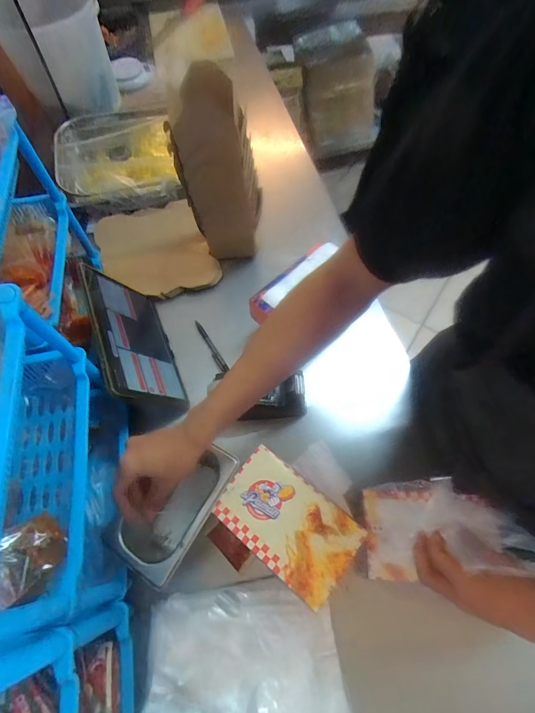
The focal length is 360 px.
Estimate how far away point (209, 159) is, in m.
0.604
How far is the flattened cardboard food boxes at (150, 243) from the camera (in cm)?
78.0
